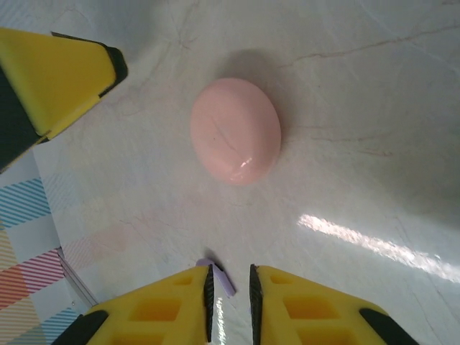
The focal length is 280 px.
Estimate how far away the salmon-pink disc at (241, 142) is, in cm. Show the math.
Physical span ~ 4.8 cm
Endpoints: (211, 82), (259, 177)
Apparent span = sqrt((259 - 211)**2 + (177 - 82)**2) = 106 px
Distance from the camera = focal length * physical span / apparent span = 280 * 4.8 / 106 = 12.7 cm
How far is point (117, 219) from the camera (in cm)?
30.5
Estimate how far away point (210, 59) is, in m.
0.14
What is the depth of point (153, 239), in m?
0.26
